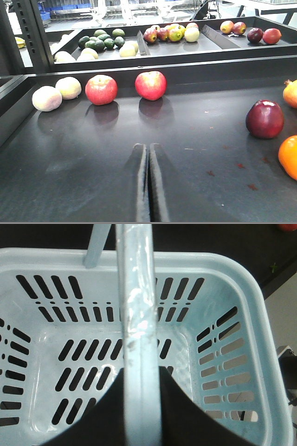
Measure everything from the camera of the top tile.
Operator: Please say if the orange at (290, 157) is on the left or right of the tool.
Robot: Right
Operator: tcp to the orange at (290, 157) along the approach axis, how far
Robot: 24.2 centimeters
